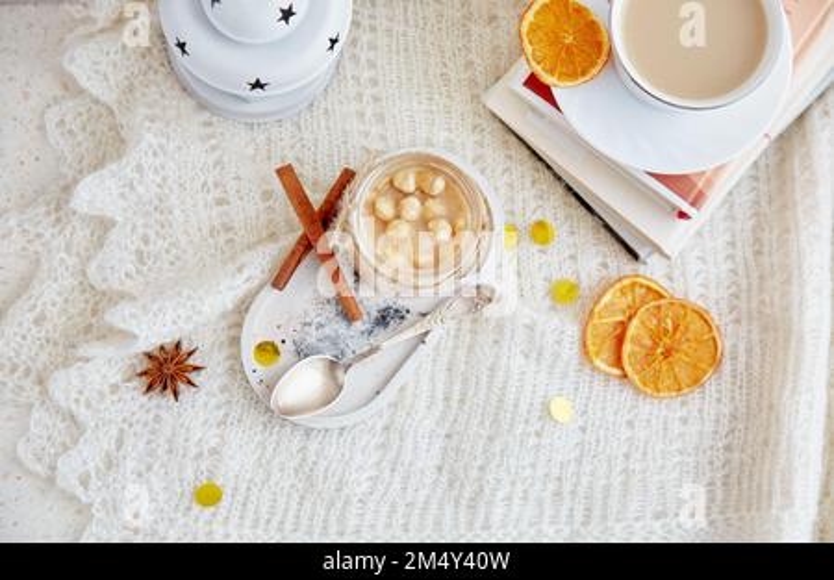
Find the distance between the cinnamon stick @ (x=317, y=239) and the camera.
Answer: 81.1 centimetres
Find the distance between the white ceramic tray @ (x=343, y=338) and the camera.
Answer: 82.0 centimetres
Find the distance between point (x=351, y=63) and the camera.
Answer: 83.5 centimetres
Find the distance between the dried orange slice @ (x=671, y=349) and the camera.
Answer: 82.4 centimetres
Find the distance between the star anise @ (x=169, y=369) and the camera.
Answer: 81.4 centimetres
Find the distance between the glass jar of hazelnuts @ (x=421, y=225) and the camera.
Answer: 81.0 centimetres
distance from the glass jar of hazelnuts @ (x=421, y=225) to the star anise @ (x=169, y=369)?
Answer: 15.5 centimetres
